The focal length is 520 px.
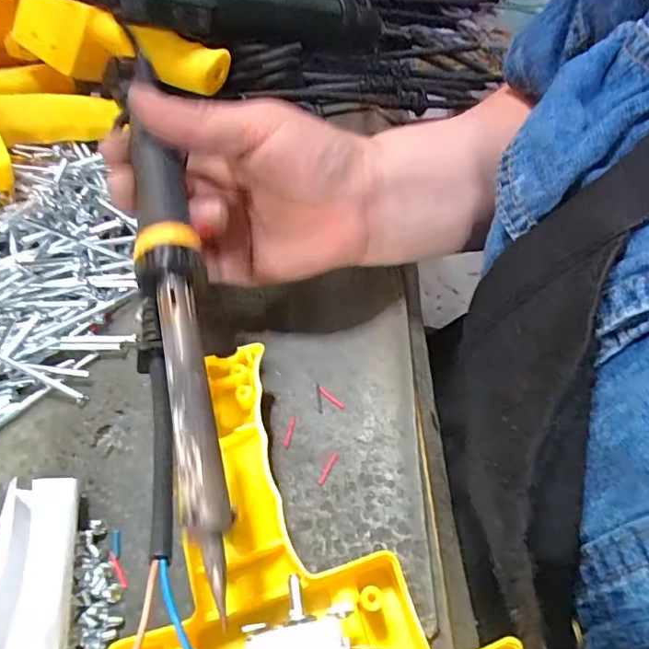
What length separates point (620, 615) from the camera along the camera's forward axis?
13.9cm

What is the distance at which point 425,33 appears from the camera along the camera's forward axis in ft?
1.685

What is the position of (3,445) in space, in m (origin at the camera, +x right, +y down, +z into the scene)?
(-0.149, 0.056, 0.239)

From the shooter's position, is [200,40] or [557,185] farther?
[200,40]

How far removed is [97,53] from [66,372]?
254mm

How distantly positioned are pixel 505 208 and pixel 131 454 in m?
0.185

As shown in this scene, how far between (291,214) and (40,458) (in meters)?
0.159

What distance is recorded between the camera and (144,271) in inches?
6.84

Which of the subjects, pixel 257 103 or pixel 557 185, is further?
pixel 257 103

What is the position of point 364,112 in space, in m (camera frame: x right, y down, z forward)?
(0.031, -0.168, 0.402)

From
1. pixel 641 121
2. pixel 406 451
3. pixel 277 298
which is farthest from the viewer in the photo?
pixel 277 298

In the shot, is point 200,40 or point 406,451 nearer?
point 406,451

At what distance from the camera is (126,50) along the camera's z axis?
1.187ft

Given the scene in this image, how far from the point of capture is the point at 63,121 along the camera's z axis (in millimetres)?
327

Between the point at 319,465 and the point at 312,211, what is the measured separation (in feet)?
0.369

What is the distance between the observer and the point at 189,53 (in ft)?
1.153

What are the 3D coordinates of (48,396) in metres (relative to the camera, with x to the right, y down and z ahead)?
(-0.135, 0.035, 0.251)

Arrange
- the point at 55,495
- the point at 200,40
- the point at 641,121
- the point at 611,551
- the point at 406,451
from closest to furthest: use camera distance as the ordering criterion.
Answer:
the point at 611,551
the point at 641,121
the point at 55,495
the point at 406,451
the point at 200,40

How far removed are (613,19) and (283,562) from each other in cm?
25.3

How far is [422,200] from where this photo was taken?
0.827 ft

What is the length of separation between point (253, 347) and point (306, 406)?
3.9cm

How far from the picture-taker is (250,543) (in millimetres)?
193

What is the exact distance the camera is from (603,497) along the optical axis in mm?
148
